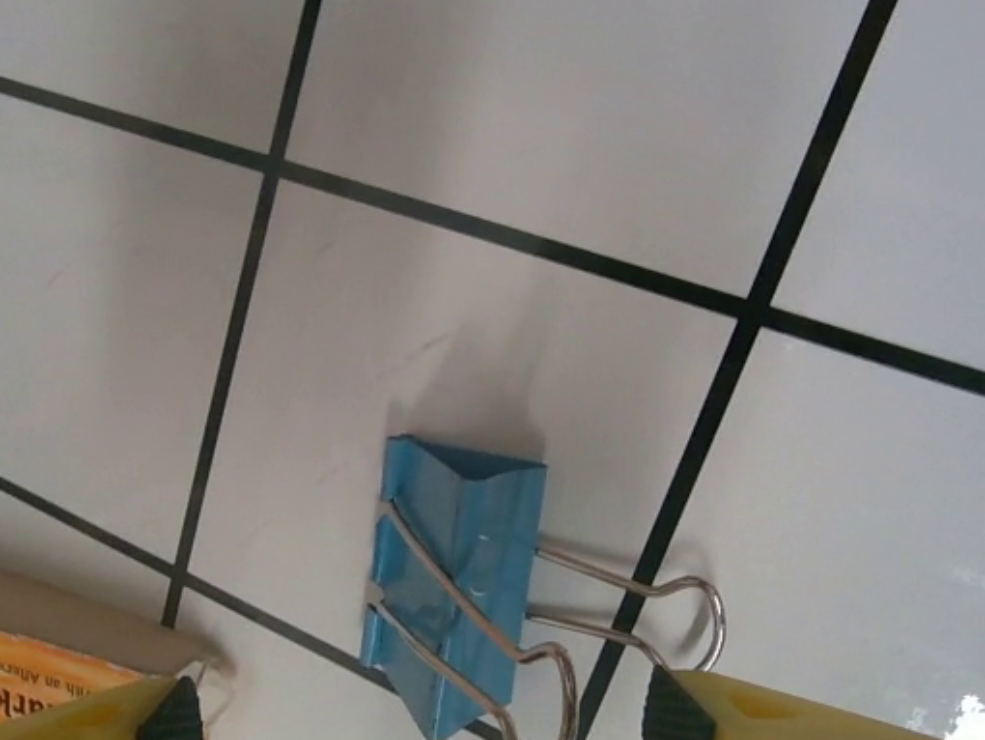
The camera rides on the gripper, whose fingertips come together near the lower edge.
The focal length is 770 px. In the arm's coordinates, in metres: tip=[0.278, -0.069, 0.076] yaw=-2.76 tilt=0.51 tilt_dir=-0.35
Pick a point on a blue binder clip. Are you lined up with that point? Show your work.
Blue binder clip: pixel (456, 580)
Spot straight below the gripper: (538, 570)
Error right in the image ≈ -0.011 m
Error up in the image ≈ 0.001 m
Image right, in the arm's axes = (cos(yaw), sin(yaw)) = (cos(-2.76), sin(-2.76)) = (-0.928, -0.372)
Image up, in the arm's axes = (-sin(yaw), cos(yaw)) = (0.372, -0.928)
Move = error right × image right + error up × image up = -0.011 × (-0.928, -0.372) + 0.001 × (0.372, -0.928) = (0.011, 0.003) m
Goal = tip + move = (0.278, -0.069) + (0.011, 0.003) = (0.289, -0.066) m
Distance to move = √(0.011² + 0.003²) = 0.011 m
Lined up (within 0.02 m)? 0.011 < 0.02, so yes
